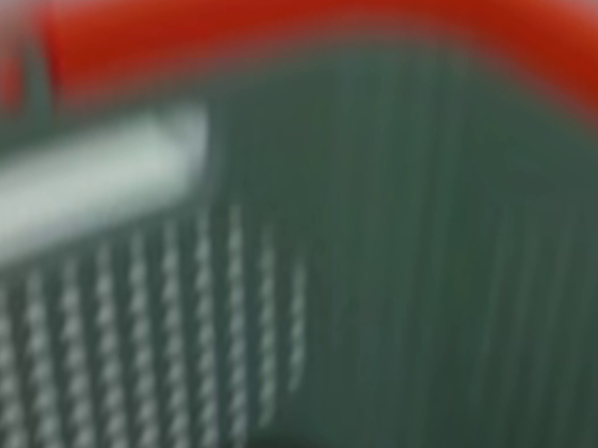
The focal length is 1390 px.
How far does the camera sit from the point at (425, 356) in cm?
Answer: Estimated at 45.1 centimeters.
What's the depth of the point at (589, 151) in this frame in cm?
Answer: Approximately 36.3 centimeters.
Please tell me the depth of the point at (252, 137) as seen from the camera. Answer in cm.
Answer: I'd say 39.0 centimeters.
Tell me how far into the scene the point at (495, 165) sits, measured from the camera. Answer in cm.
Answer: About 39.0 centimeters from the camera.
Let me know whether the point at (38, 356) is farther from the camera than 77 centimeters.
Answer: no
Report the depth value at the point at (518, 359). Answer in cm.
Answer: 41.7 centimeters.
Work out how far the point at (93, 435) is from the camera's viewpoint. Answer in cm.
Answer: Estimated at 41.9 centimeters.
